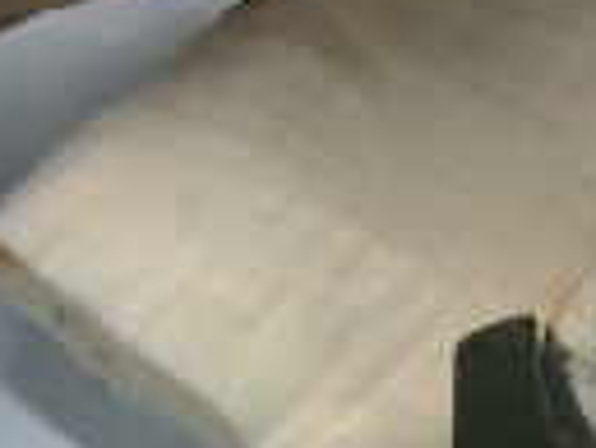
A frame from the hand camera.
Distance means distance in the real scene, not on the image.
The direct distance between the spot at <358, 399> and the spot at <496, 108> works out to 0.05 metres.
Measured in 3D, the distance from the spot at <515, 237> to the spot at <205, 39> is 0.08 metres.
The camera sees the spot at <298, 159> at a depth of 0.16 metres.
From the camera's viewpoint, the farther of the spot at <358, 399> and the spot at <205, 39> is the spot at <205, 39>.
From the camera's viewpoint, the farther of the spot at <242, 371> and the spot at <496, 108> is the spot at <496, 108>.
